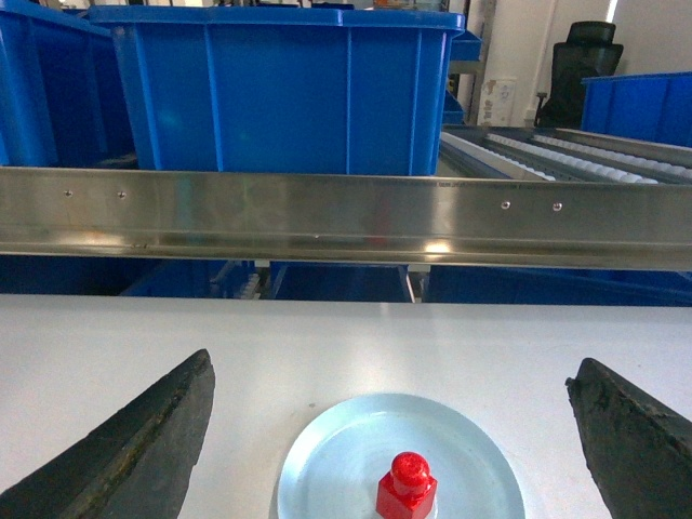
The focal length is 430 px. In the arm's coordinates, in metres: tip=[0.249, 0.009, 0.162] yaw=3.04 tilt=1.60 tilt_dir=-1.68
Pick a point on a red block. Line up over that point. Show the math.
Red block: pixel (408, 488)
Going straight down, the gripper lands: below the picture
Offset right in the picture ≈ 0.030 m
Offset up in the picture ≈ 0.110 m
Picture right, in the arm's axes = (cos(yaw), sin(yaw)) = (cos(3.04), sin(3.04)) = (-0.995, 0.101)
Picture up, in the arm's axes = (-sin(yaw), cos(yaw)) = (-0.101, -0.995)
Move = offset right × picture right + offset up × picture up = 0.030 × (-0.995, 0.101) + 0.110 × (-0.101, -0.995) = (-0.041, -0.106) m
Goal = tip + move = (0.249, 0.009) + (-0.041, -0.106) = (0.208, -0.097) m
Length of the move = √((-0.041)² + (-0.106)²) = 0.114 m
Lined up to begin with (within 0.02 m)? 0.114 ≥ 0.02, so no
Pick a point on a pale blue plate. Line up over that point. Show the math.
Pale blue plate: pixel (336, 455)
Going straight down, the gripper lands: below the picture
Offset right in the picture ≈ -0.021 m
Offset up in the picture ≈ 0.170 m
Picture right, in the arm's axes = (cos(yaw), sin(yaw)) = (cos(3.04), sin(3.04)) = (-0.995, 0.101)
Picture up, in the arm's axes = (-sin(yaw), cos(yaw)) = (-0.101, -0.995)
Move = offset right × picture right + offset up × picture up = -0.021 × (-0.995, 0.101) + 0.170 × (-0.101, -0.995) = (0.004, -0.171) m
Goal = tip + move = (0.249, 0.009) + (0.004, -0.171) = (0.253, -0.162) m
Length of the move = √(0.004² + (-0.171)²) = 0.171 m
Lined up to begin with (within 0.02 m)? 0.171 ≥ 0.02, so no
